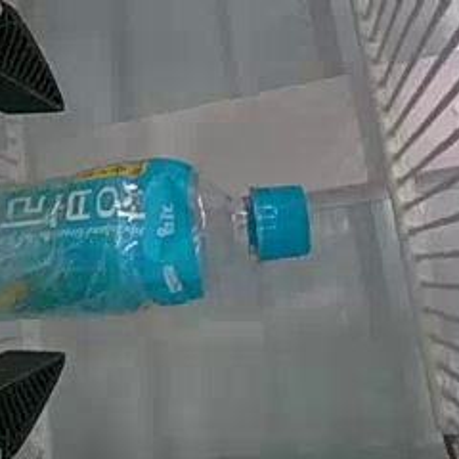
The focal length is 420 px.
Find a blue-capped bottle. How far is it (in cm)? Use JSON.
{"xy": [117, 240], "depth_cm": 14.8}
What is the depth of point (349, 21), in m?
0.317
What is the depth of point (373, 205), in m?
0.310
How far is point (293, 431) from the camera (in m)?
0.302
